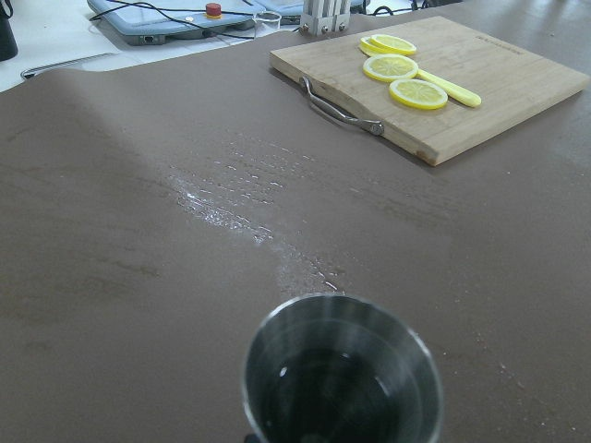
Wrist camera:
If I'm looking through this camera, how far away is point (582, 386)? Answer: Somewhere near 23.2 centimetres.
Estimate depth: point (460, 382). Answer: The depth is 22.7 centimetres.
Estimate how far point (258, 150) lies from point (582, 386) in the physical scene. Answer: Best guess: 27.7 centimetres.
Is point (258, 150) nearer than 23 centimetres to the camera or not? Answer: No.
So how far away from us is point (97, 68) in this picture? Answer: About 60.6 centimetres from the camera.
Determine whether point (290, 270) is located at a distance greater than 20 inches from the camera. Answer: No.
